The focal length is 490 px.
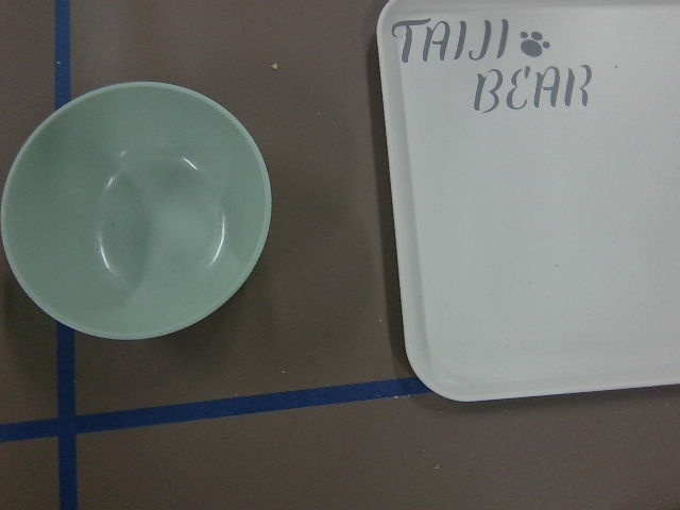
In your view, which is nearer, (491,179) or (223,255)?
(223,255)

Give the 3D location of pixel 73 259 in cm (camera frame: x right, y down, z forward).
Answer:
(-14.6, 0.1, 27.1)

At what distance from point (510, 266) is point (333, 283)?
110 mm

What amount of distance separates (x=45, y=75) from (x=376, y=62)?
0.706ft

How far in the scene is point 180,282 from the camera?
0.285 m

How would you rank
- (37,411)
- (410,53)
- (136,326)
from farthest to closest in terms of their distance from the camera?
(410,53), (37,411), (136,326)

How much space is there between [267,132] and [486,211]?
0.148 meters

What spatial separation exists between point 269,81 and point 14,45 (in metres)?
0.168

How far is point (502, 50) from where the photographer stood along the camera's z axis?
0.331 meters

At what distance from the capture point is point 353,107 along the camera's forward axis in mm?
320

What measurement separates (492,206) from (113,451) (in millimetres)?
268

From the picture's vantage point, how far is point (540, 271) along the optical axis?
30.5 centimetres

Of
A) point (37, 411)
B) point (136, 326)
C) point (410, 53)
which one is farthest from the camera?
point (410, 53)

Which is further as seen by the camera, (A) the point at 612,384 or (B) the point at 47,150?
(A) the point at 612,384

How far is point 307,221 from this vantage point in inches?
12.06

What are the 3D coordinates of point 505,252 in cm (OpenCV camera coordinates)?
(10.3, -0.3, 30.7)

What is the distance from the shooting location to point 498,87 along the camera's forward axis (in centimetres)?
32.6

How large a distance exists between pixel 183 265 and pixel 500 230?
19.5 centimetres

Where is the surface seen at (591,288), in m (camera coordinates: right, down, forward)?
(0.155, 0.019, 0.305)

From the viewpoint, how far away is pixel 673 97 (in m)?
0.330

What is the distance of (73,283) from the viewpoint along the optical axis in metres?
0.263

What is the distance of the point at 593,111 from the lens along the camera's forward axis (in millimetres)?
326

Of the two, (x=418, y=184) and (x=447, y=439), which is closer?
(x=447, y=439)
